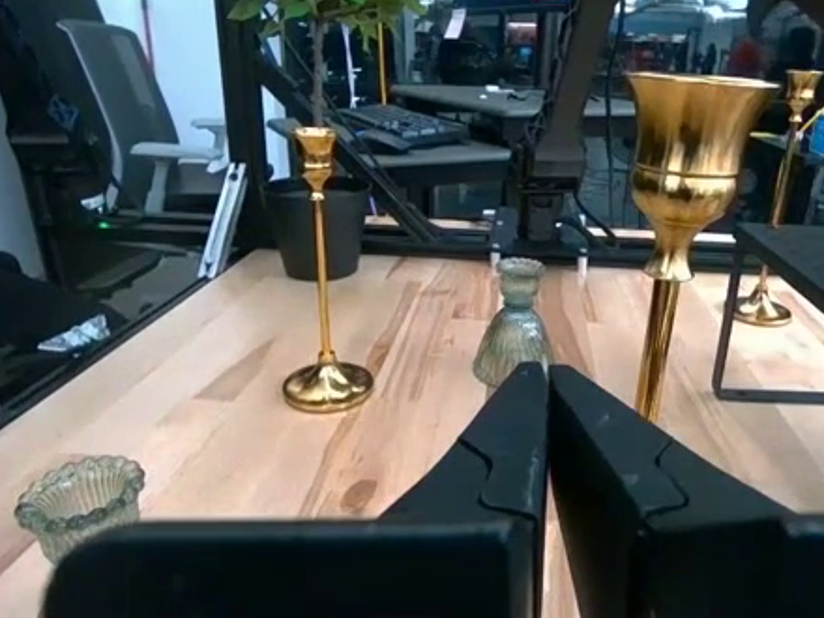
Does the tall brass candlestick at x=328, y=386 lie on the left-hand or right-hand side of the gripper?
Left.
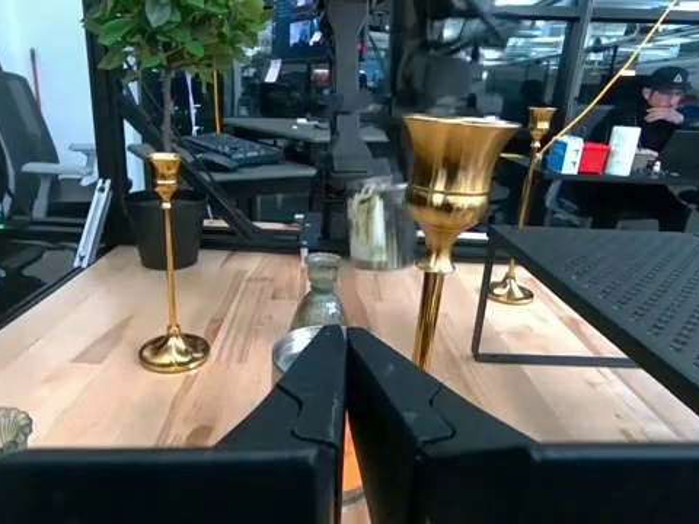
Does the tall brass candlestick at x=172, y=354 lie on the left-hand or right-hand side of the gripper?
Left.
